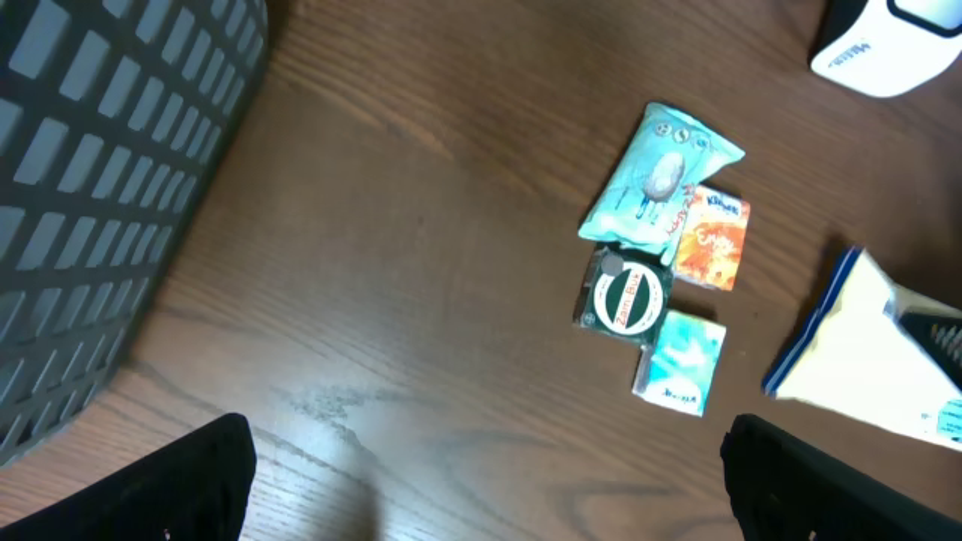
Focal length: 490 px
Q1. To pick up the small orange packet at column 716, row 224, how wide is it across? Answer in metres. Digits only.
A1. 0.049

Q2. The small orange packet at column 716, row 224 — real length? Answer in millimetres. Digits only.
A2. 72

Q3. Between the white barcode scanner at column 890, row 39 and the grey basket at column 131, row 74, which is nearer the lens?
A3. grey basket

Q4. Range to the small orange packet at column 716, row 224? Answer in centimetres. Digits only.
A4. 38.0

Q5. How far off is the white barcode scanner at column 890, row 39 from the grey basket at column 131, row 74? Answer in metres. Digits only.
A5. 0.507

